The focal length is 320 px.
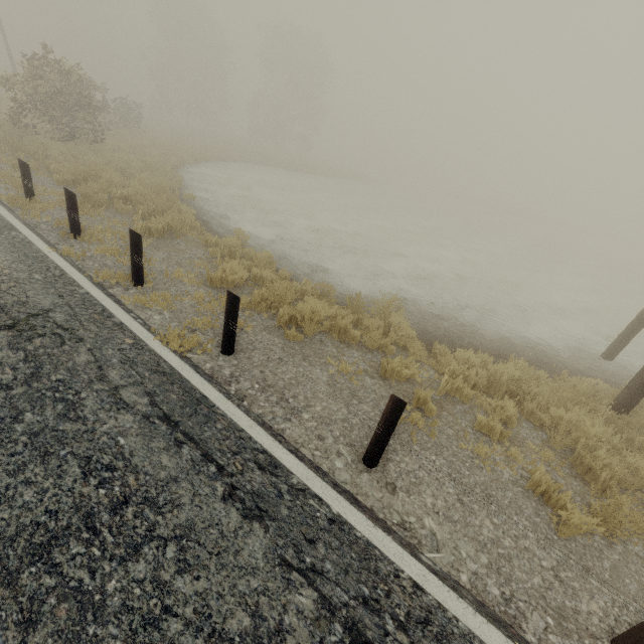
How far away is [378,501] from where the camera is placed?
334 cm

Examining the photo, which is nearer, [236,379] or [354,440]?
[354,440]

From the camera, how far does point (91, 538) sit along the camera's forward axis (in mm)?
2328

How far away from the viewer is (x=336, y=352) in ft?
18.4

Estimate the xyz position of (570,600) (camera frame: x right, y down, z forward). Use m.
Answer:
(2.28, 2.56, 2.96)

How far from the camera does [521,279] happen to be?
51.6 ft

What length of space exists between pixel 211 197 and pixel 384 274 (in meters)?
9.02

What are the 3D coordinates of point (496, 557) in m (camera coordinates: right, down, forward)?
(1.70, 2.30, 3.14)

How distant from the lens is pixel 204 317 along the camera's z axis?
5.39 meters

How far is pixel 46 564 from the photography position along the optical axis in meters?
2.15

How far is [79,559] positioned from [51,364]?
2.30m

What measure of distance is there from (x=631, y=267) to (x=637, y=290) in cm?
1678

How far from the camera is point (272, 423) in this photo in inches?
153

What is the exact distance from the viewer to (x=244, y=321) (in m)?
5.78

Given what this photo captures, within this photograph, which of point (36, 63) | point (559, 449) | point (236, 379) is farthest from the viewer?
point (36, 63)

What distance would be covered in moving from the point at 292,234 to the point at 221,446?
34.2 ft

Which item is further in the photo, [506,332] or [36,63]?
[36,63]

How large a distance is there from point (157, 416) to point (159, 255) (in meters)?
5.11

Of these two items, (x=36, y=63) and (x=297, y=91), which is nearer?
(x=36, y=63)

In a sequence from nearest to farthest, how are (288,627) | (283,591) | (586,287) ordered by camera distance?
1. (288,627)
2. (283,591)
3. (586,287)
